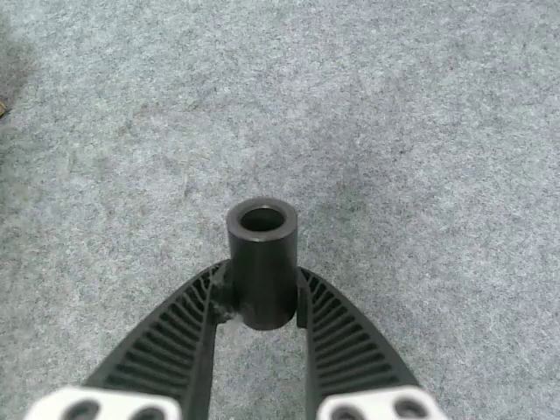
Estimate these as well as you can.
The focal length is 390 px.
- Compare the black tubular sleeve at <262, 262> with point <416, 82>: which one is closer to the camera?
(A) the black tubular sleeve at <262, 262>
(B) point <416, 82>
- (A) the black tubular sleeve at <262, 262>
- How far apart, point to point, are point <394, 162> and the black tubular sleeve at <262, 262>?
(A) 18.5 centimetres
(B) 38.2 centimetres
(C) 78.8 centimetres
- (A) 18.5 centimetres
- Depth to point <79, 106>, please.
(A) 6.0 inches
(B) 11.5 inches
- (B) 11.5 inches
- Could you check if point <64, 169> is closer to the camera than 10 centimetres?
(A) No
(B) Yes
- (A) No
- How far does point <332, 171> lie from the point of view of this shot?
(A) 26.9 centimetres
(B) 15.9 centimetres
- (A) 26.9 centimetres
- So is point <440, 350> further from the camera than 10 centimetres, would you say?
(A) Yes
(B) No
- (A) Yes
